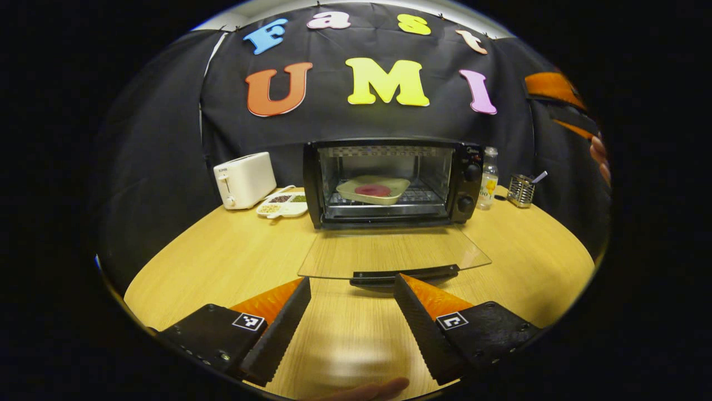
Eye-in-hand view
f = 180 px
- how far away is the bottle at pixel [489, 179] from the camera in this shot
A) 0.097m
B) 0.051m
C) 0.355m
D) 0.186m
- C
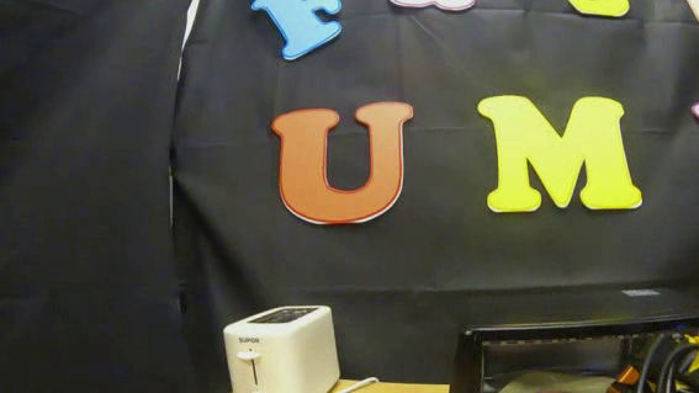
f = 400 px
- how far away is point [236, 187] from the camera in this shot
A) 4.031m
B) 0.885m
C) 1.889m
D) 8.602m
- B
